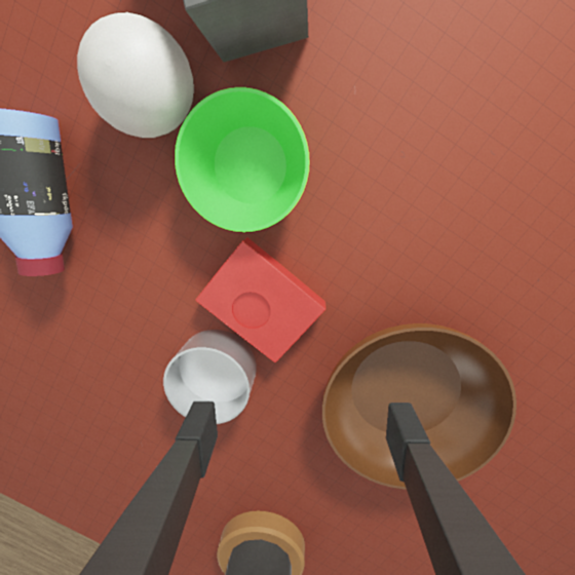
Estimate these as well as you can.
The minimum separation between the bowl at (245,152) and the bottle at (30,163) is 9.3cm.
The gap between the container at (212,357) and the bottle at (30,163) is 11.0cm.
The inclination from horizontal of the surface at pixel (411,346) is 2 deg.
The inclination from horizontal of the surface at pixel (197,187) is 66 deg.
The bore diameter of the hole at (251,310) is 3.1cm.
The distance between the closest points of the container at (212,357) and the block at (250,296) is 1.2cm.
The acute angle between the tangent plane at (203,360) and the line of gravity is 90 deg.
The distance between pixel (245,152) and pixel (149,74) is 7.9cm.
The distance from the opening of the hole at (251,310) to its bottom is 0.4cm.
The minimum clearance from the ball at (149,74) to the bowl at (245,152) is 0.5cm.
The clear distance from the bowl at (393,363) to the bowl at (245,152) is 10.8cm.
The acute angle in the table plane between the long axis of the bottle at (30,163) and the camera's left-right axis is 88 deg.
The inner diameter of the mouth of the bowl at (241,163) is 8.4cm.
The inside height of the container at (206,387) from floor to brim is 2.8cm.
